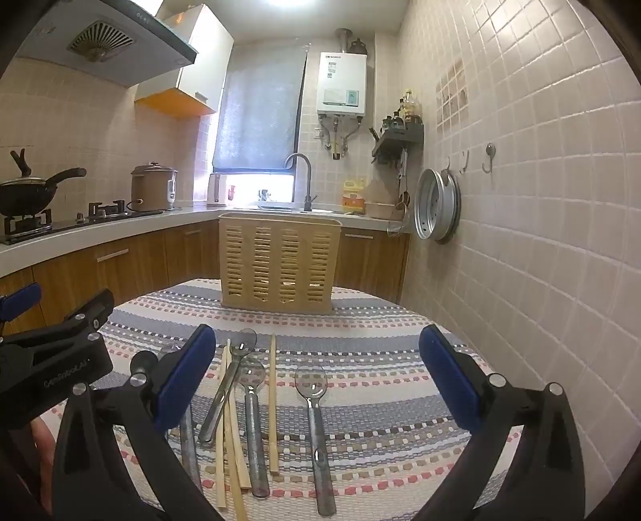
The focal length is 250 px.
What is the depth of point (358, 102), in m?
1.45
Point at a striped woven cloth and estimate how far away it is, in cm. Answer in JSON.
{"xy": [395, 442], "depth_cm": 16.6}
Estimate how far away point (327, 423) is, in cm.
18.9
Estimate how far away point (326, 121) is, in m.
1.59
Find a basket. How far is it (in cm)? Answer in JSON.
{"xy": [277, 263], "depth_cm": 36.2}
